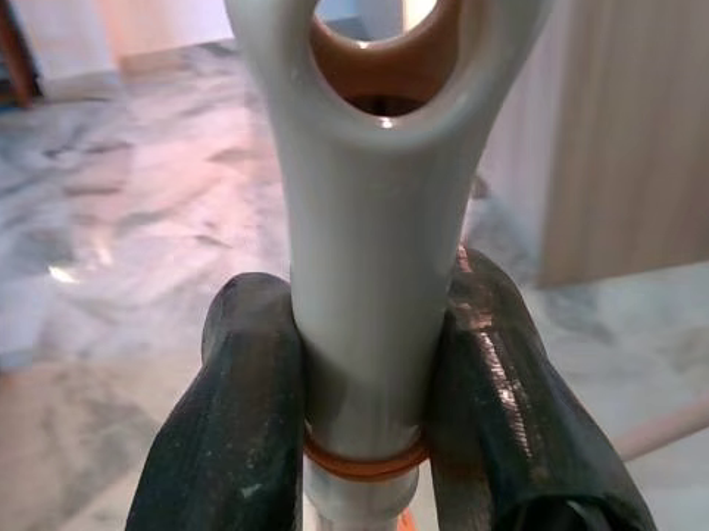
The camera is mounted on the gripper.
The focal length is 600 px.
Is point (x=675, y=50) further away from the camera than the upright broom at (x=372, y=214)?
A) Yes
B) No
A
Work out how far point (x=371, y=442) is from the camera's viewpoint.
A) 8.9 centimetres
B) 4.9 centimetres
A
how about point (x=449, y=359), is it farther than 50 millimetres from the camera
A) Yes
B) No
A
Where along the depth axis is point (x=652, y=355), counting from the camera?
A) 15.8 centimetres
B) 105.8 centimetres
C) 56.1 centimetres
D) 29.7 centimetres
B
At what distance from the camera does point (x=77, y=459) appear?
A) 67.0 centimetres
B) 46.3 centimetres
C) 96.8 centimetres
C
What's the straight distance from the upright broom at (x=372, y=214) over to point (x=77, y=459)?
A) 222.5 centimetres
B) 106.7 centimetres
B
